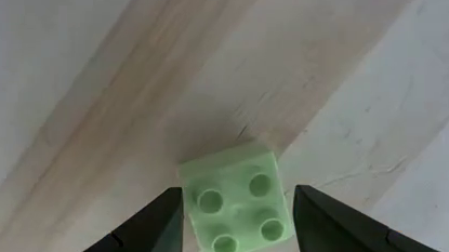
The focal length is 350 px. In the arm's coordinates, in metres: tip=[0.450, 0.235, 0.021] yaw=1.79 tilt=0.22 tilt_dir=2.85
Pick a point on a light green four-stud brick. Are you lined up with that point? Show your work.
Light green four-stud brick: at (236, 216)
Where the gripper would land: (245, 203)
Error right in the picture: about -0.002 m
Error up in the picture: about -0.005 m
Picture right, in the arm's axes = (cos(yaw), sin(yaw)) = (cos(1.79), sin(1.79)) = (-0.217, 0.976)
Picture up, in the arm's axes = (-sin(yaw), cos(yaw)) = (-0.976, -0.217)
Move = error right * picture right + error up * picture up = -0.002 * (-0.217, 0.976) + (-0.005) * (-0.976, -0.217) = (0.005, -0.001) m
Target = tip + move = (0.450, 0.235) + (0.005, -0.001) = (0.455, 0.234) m
Distance to move = sqrt(0.005^2 + (-0.001)^2) = 0.005 m
Lined up (within 0.02 m)? 0.005 < 0.02, so yes
